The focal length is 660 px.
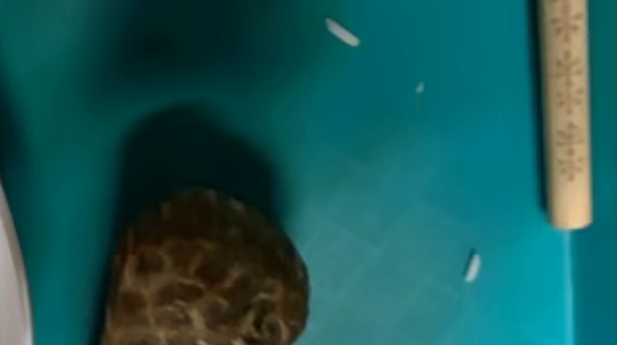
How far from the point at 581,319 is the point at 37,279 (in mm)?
110

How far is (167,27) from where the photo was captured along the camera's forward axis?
0.11m

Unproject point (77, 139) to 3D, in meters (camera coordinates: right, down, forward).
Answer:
(-0.042, -0.006, 0.114)

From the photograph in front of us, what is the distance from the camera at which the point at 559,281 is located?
139mm

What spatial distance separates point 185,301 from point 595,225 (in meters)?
0.08

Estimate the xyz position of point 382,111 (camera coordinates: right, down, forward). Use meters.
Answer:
(0.013, -0.011, 0.120)

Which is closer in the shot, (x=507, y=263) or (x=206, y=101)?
(x=206, y=101)

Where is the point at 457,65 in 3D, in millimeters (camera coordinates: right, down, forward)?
(25, -18, 119)

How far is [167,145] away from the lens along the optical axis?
0.12 meters

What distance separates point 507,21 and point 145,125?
65 mm

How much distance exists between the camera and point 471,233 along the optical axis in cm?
13.2

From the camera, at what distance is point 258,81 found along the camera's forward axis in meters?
0.12

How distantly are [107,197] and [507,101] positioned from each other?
0.07m

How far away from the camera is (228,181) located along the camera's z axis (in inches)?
4.76

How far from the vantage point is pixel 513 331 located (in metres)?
0.14

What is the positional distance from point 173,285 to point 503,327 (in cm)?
7.4

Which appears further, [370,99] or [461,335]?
[461,335]

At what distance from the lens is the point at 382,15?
0.11 meters

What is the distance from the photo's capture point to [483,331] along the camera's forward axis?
5.55 inches

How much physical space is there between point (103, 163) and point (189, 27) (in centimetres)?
2.9
